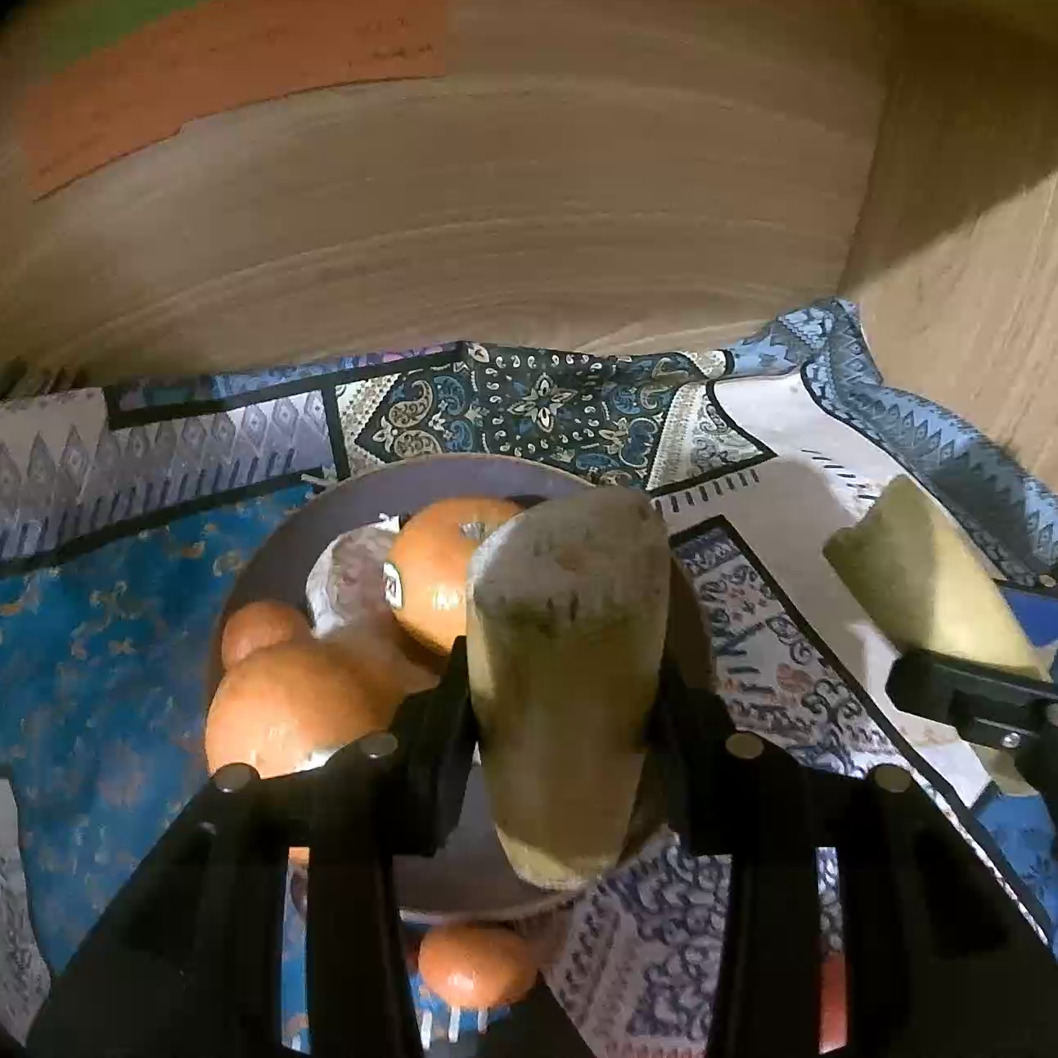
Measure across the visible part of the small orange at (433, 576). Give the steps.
Real size ≈ 5.0 cm
Edge pixels: (409, 631), (470, 497)
Size in the image = √((470 - 409)² + (631 - 497)²) = 147 px
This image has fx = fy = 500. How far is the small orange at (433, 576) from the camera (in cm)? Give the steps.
Depth = focal length × real size / size in the image = 500 × 5.0 / 147 = 17.0 cm
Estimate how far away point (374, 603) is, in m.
0.174
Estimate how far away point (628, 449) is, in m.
0.287
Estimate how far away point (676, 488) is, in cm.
26.4
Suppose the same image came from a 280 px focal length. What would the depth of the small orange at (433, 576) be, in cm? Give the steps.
Depth = focal length × real size / size in the image = 280 × 5.0 / 147 = 9.5 cm
